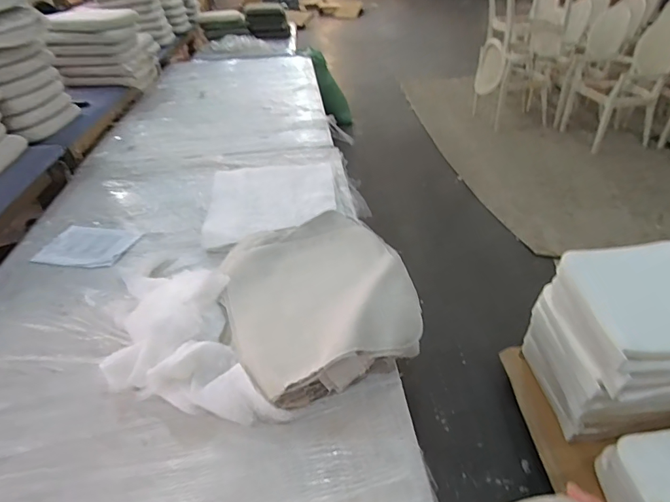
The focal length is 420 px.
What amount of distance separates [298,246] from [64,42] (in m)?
1.976

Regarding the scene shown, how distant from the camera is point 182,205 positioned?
1.759 metres

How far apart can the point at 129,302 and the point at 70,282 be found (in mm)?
311

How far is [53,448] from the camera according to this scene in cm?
97.6

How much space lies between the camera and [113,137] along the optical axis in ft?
7.971

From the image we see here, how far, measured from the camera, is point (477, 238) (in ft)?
8.189

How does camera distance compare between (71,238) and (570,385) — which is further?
(71,238)

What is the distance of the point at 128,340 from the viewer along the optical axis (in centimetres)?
115.6

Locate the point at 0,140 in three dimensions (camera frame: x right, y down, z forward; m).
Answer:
(-1.274, -0.423, 1.750)

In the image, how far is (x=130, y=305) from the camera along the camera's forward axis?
4.040 feet

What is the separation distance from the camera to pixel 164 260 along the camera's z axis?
144.0 centimetres

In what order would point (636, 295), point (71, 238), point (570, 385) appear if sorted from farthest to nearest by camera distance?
point (71, 238) > point (636, 295) > point (570, 385)

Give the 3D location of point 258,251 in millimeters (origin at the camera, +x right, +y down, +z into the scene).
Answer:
(-218, 3, 1255)

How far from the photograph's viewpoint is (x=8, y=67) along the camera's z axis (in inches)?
73.88

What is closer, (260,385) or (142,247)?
(260,385)

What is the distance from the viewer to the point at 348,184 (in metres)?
1.841

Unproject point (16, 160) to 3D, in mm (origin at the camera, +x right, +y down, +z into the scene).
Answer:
(-1251, -358, 1798)

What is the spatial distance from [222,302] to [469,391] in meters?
1.074

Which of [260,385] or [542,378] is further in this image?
[542,378]

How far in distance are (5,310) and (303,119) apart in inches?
65.02

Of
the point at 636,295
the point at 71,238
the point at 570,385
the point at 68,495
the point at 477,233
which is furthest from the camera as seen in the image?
the point at 477,233

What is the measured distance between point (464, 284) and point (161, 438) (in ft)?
5.932

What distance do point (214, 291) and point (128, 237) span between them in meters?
0.662
